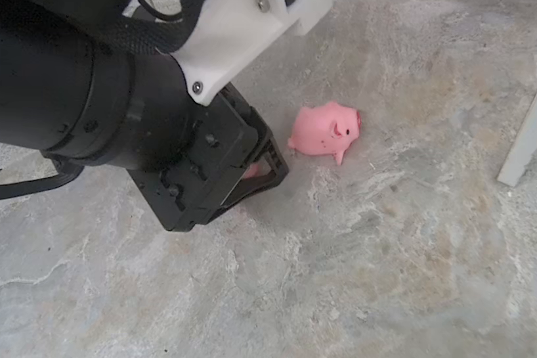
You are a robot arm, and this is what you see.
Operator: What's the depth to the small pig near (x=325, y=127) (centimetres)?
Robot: Approximately 29.2 cm
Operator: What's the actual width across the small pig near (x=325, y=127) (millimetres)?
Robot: Approximately 42 mm
